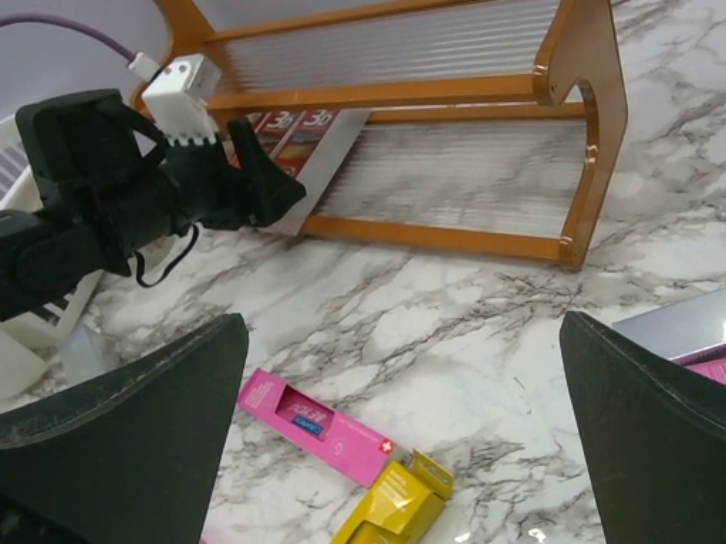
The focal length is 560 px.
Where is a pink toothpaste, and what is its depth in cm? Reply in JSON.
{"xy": [351, 448], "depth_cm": 40.8}
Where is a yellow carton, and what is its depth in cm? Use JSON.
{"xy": [408, 497], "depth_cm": 36.8}
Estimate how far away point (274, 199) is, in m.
0.534
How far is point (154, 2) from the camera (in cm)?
62.2
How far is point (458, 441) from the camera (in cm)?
41.5
